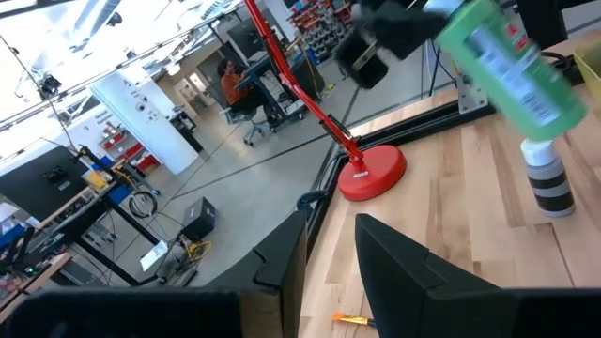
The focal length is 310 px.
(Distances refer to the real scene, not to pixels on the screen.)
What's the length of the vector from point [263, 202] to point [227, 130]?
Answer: 3.36 meters
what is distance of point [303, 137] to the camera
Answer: 3.63 meters
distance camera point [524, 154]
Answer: 0.33 meters
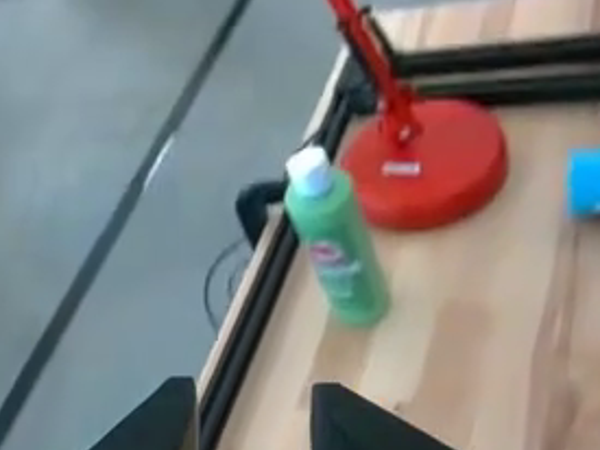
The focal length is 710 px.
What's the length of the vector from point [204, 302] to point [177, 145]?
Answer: 0.70 meters
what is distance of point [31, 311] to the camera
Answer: 1.98 meters
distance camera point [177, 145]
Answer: 2.29 meters
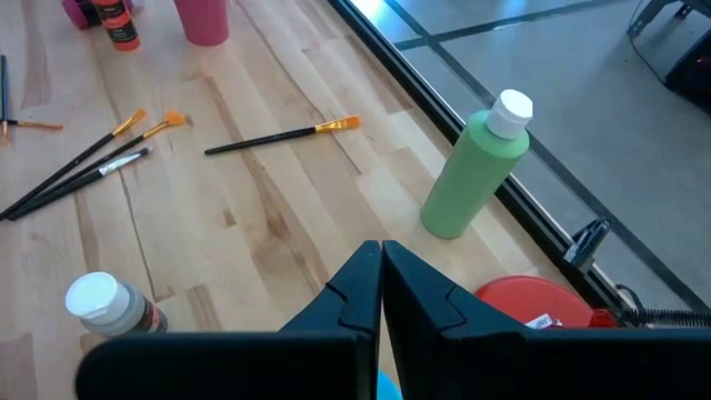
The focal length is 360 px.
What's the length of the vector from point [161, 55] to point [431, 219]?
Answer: 0.41 meters
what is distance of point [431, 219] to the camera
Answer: 0.36 meters
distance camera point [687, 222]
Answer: 1.53 meters
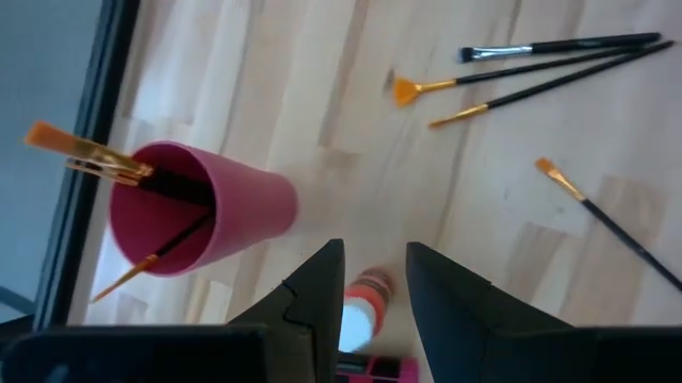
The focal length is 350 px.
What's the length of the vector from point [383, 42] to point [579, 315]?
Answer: 0.26 meters
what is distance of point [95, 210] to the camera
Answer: 0.36 meters
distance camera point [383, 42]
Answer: 0.29 meters
